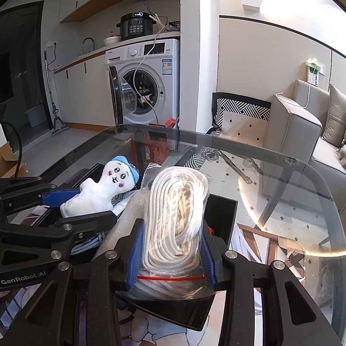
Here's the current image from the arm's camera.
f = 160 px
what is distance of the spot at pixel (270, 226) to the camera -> 8.6 inches or so.
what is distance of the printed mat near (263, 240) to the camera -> 7.3 inches or so.
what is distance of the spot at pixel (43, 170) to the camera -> 44.1 inches or so.
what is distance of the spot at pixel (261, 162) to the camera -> 15.4 inches or so.
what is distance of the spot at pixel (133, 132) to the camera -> 19.4 inches or so.
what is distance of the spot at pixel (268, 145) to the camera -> 40.3 inches or so.
